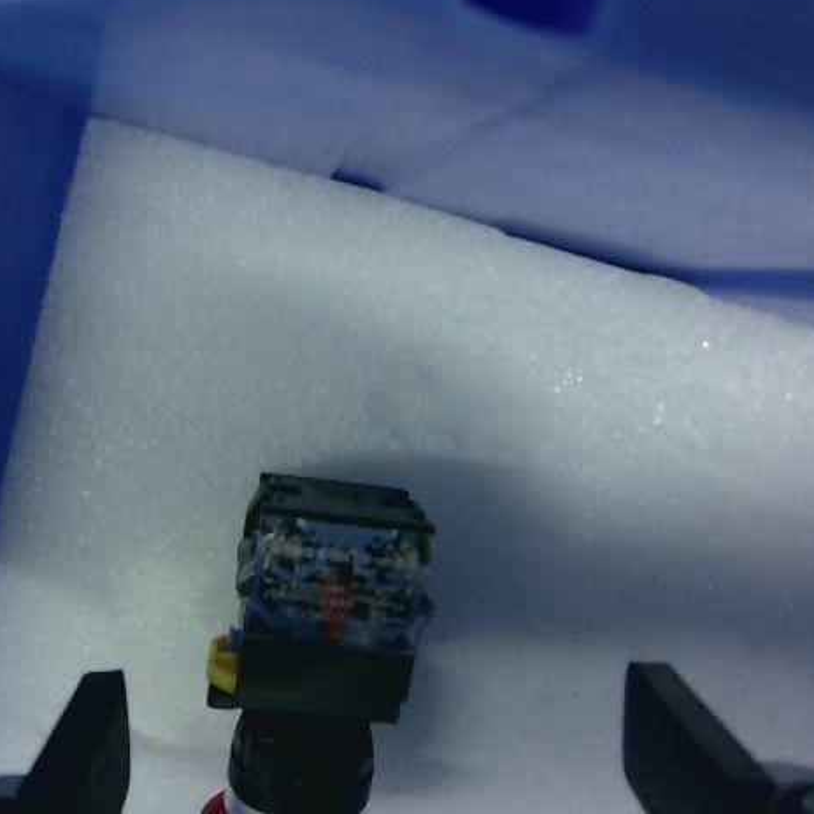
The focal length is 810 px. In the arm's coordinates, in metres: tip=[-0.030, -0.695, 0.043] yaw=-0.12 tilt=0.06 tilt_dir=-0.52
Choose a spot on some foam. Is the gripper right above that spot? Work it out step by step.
Foam: at (627, 449)
Going straight down, the gripper lands at: (369, 687)
Gap right in the image ~ 0.061 m
Gap up in the image ~ 0.041 m
Image right, in the arm's axes = (cos(yaw), sin(yaw)) = (cos(-0.12), sin(-0.12)) = (0.993, -0.120)
Image up, in the arm's axes = (-sin(yaw), cos(yaw)) = (0.120, 0.993)
Move = gap right * image right + gap up * image up = 0.061 * (0.993, -0.120) + 0.041 * (0.120, 0.993) = (0.065, 0.033) m
Target = tip + move = (-0.030, -0.695) + (0.065, 0.033) = (0.035, -0.662) m
Distance to move = sqrt(0.065**2 + 0.033**2) = 0.073 m
Lined up (within 0.02 m)? 0.073 >= 0.02, so no
